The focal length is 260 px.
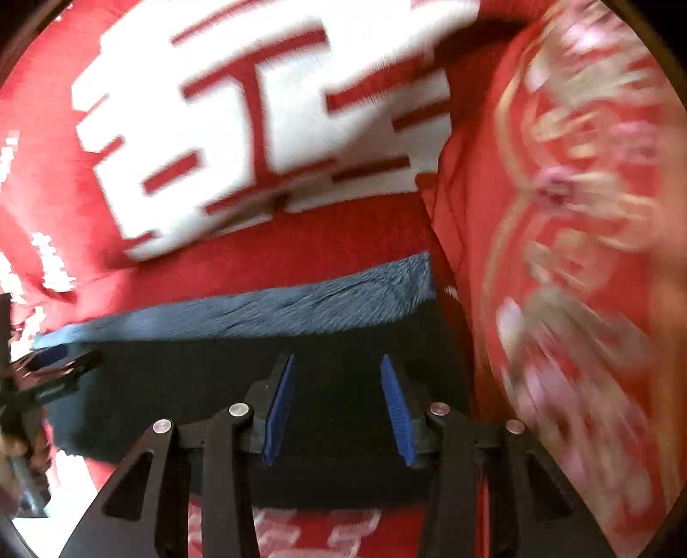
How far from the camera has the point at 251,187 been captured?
17.8 centimetres

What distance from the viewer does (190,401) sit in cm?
16.0

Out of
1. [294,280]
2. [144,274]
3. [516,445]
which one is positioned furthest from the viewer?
[144,274]

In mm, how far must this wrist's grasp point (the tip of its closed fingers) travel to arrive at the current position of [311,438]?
50

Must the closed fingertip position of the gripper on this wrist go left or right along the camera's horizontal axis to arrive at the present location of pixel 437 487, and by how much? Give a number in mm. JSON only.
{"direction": "right", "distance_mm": 24}

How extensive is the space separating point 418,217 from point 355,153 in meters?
0.07

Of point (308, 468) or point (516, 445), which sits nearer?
point (516, 445)

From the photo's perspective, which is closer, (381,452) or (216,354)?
(381,452)

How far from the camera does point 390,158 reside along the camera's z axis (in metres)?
0.21

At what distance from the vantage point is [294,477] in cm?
12.6

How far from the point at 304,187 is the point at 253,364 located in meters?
0.16

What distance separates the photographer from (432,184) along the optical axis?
19.6cm

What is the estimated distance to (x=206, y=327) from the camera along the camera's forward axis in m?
0.18

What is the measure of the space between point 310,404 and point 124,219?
24.6 centimetres

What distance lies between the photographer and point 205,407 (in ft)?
0.51

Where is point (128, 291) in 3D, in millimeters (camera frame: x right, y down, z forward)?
(-256, -2, 248)

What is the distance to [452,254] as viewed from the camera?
0.16 m

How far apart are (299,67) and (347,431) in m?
0.22

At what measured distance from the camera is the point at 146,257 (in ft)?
0.76

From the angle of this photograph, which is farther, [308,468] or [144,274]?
[144,274]

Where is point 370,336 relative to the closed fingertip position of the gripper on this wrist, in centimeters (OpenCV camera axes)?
(1.8, -1.1, 2.4)

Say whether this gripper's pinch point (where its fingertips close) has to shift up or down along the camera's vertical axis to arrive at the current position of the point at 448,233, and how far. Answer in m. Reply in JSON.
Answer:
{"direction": "up", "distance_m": 0.077}

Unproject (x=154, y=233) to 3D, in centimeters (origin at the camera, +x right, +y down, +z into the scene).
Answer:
(-17.7, -5.7, 20.6)

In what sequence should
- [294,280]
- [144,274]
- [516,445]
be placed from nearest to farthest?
[516,445] < [294,280] < [144,274]

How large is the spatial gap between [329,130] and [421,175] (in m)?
0.10

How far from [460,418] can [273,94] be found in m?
0.20

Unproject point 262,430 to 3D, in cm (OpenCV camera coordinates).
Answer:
(-2.3, 4.2, 7.1)
